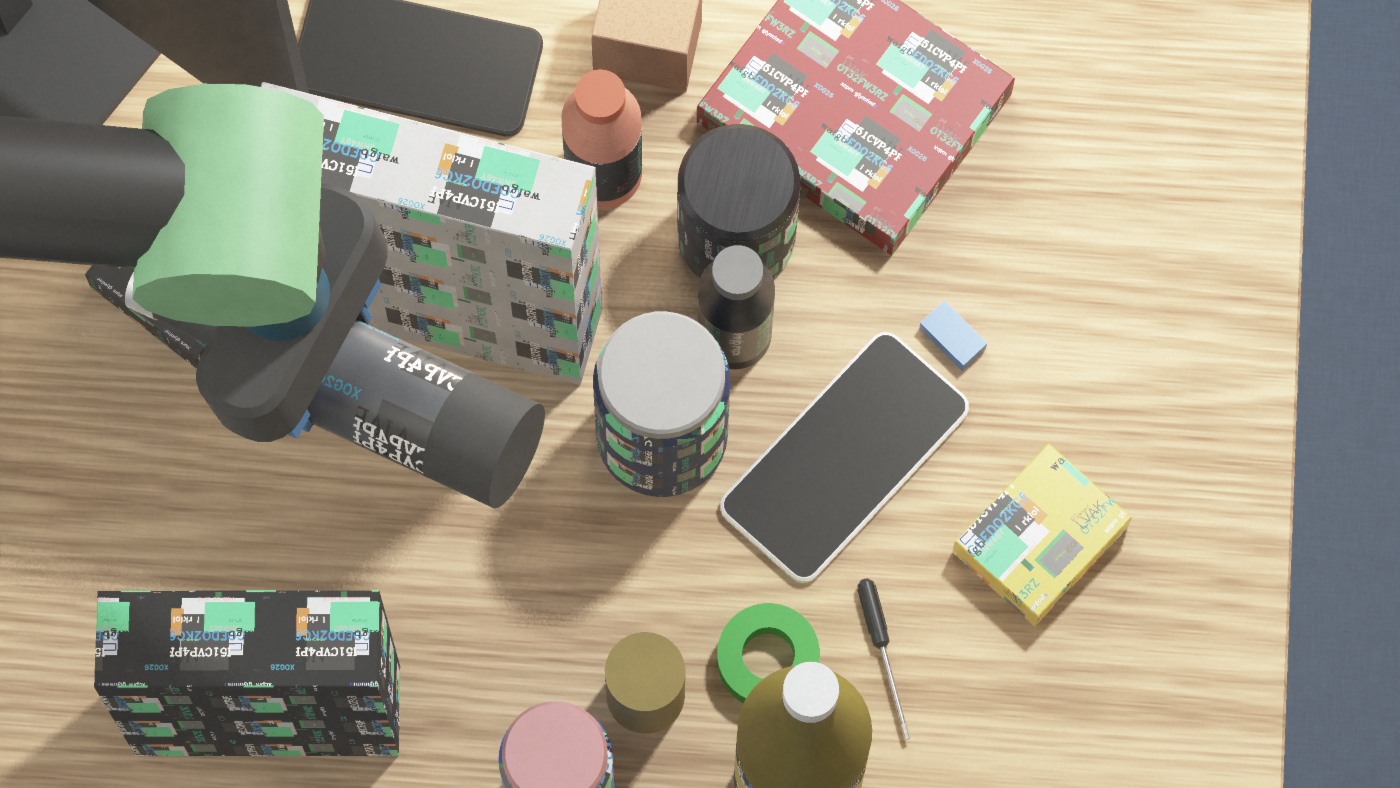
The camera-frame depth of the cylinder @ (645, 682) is 9 feet.
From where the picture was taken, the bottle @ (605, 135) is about 9 feet away.
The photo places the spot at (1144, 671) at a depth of 9 feet.
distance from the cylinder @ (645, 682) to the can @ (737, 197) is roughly 1 foot
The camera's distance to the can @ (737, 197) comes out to 9 feet.
